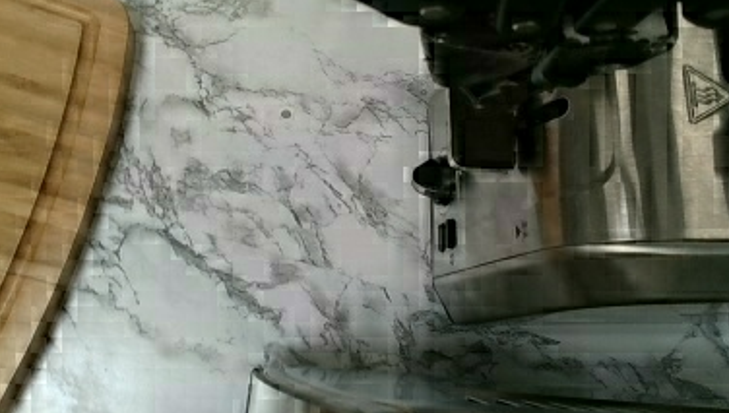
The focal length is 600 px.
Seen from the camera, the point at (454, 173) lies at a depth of 31.3cm.
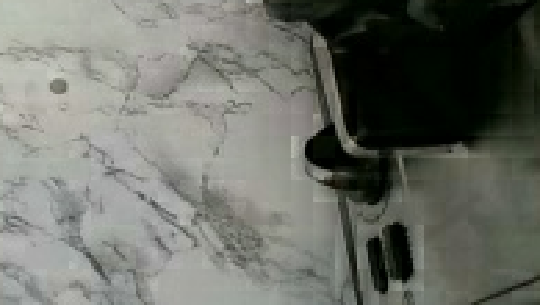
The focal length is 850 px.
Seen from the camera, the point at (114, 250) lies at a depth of 28.2cm.
